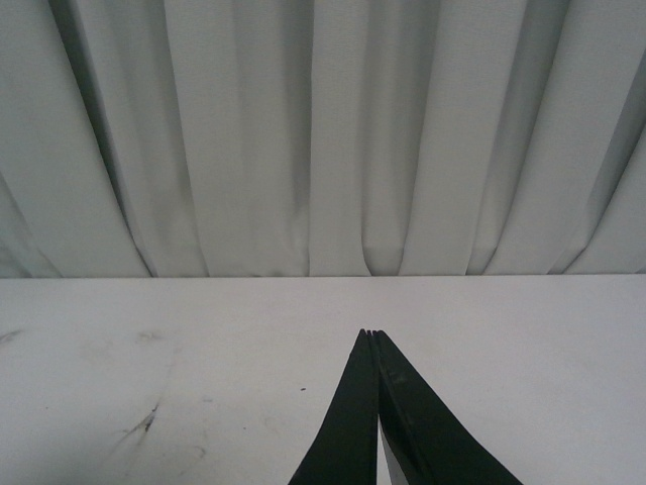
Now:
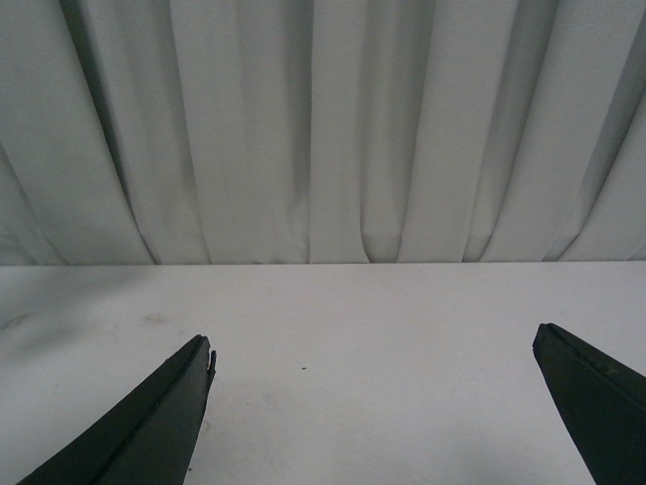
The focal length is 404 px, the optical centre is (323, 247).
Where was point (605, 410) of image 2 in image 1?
on the gripper
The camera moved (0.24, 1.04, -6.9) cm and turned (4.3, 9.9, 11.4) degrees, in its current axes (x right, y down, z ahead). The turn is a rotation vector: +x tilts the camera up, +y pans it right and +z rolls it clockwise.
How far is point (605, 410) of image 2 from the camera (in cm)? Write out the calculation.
Match in image 1: it moves with the camera, so can't triangulate
Estimated depth ≈ 7.3 cm
